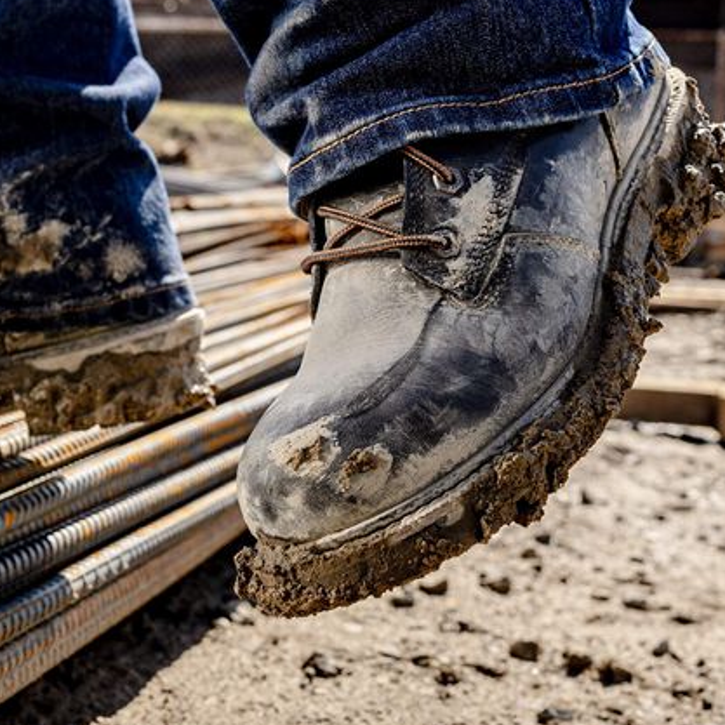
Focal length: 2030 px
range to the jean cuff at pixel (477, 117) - 890 millimeters
